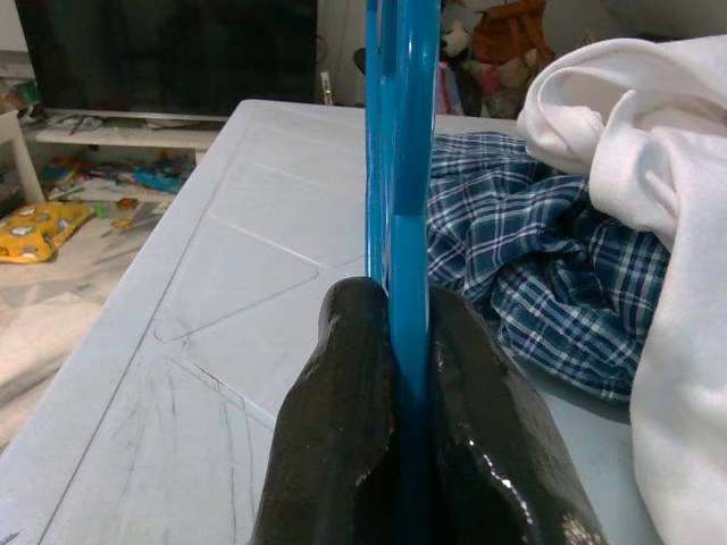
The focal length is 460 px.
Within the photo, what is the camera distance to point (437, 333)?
0.07 metres

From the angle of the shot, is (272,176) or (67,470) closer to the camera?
(67,470)

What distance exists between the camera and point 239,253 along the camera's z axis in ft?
1.08

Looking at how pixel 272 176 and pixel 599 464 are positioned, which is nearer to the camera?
pixel 599 464

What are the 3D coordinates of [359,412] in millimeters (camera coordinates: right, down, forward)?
(-1, 18, 59)

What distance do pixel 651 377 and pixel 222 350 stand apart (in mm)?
197

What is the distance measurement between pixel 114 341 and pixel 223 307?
0.06 m

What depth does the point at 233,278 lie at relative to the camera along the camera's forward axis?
301mm

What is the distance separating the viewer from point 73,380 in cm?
21.6

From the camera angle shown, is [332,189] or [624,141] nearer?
[624,141]

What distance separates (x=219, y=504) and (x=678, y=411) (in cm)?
17.3

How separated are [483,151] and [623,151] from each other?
0.10 meters

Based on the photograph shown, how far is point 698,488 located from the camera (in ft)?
0.54

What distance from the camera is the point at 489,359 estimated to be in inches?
2.61

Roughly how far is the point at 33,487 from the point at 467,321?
185mm

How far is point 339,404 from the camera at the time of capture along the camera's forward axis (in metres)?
0.06

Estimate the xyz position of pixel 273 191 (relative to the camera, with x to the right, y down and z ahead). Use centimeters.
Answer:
(-8.9, -7.7, 43.8)

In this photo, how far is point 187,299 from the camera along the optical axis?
278 mm

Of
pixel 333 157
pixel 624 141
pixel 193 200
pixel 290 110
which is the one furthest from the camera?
pixel 290 110

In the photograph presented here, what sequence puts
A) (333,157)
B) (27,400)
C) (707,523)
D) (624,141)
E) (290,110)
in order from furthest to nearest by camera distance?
(27,400)
(290,110)
(333,157)
(624,141)
(707,523)

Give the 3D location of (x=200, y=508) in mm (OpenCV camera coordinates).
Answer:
(-61, 87, 168)

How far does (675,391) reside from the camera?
0.17m

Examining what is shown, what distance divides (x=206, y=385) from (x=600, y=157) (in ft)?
0.68
